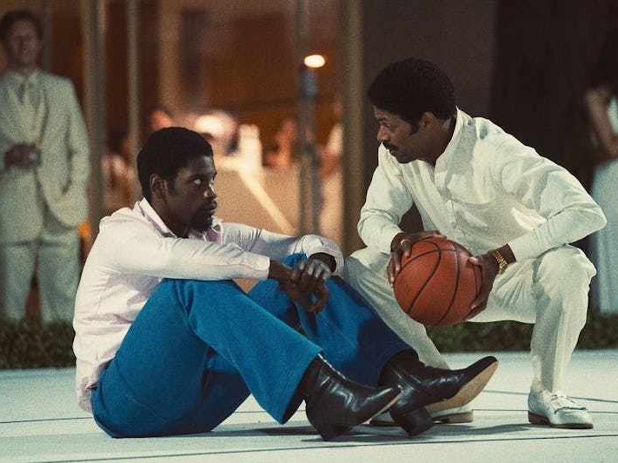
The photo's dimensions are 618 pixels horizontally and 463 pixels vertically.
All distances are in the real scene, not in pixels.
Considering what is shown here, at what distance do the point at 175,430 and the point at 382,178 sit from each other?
150cm

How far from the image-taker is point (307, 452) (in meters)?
8.36

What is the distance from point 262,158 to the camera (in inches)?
849

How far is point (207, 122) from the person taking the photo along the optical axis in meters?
21.5

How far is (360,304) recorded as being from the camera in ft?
29.3

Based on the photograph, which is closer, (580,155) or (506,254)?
(506,254)

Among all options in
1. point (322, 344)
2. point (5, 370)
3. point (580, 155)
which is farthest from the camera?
point (580, 155)

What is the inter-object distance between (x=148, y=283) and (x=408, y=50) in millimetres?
11927

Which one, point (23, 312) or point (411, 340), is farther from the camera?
point (23, 312)

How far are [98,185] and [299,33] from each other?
200cm

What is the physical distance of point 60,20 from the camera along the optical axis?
20341 millimetres

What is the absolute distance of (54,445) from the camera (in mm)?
9208

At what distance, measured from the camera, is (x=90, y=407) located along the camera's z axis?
9.29 m

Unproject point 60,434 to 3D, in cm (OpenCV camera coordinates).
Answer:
(-86, 70, 981)

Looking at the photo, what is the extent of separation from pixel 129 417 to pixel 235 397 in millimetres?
353

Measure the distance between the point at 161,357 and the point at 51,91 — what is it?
34.2ft

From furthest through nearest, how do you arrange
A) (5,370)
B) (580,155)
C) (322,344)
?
(580,155) > (5,370) > (322,344)

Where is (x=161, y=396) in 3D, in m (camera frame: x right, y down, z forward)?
(-0.46, 0.51, 8.82)

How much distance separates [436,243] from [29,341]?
7.89m

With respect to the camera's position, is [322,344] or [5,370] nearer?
[322,344]

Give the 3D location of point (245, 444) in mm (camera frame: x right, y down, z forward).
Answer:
(-198, 664, 8873)

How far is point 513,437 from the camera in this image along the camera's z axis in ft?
29.1

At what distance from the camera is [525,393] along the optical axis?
11996 mm
